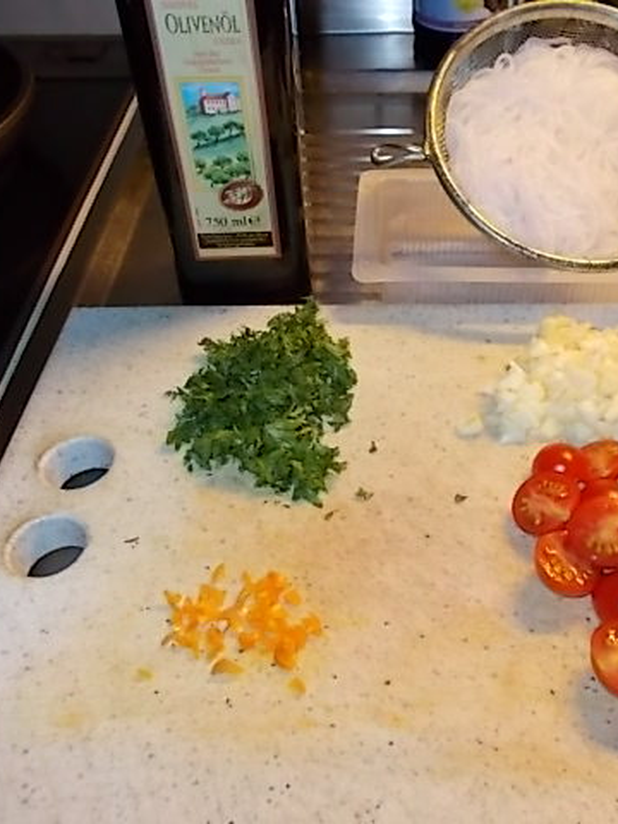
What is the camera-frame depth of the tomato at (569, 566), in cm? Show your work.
Edge pixels: (538, 536), (584, 596)
True size across the view ≈ 2.8 cm
Apparent size = √((584 - 538)² + (596 - 536)²) = 76 px
Focal length ≈ 830 px
Depth = focal length × true size / apparent size = 830 × 2.8 / 76 = 30.6 cm
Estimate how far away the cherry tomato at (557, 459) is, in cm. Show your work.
Edge pixels: (532, 460), (584, 468)
True size across the view ≈ 2.1 cm
Apparent size = √((584 - 532)² + (468 - 460)²) = 53 px
Depth = focal length × true size / apparent size = 830 × 2.1 / 53 = 32.9 cm
